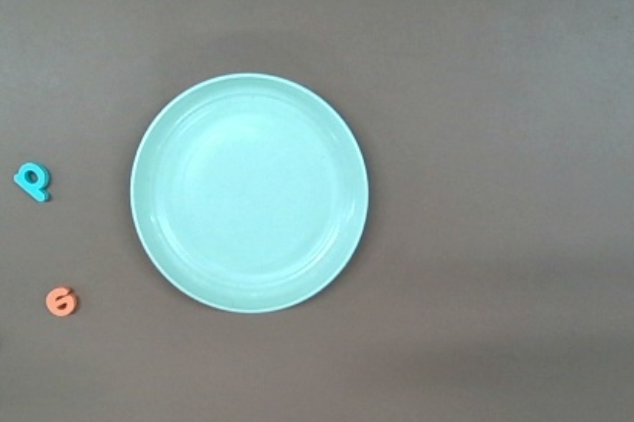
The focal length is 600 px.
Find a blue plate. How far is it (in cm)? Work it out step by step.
Location: (249, 177)
Edge pixels: (249, 74), (249, 312)
Apparent size = 312 - 74 = 238 px
Physical size ≈ 19.8 cm
Distance = focal length · physical size / apparent size = 600 · 19.8 / 238 = 49.9 cm
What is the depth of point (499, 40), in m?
0.486
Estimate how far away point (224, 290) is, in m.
0.527
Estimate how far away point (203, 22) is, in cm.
48.5
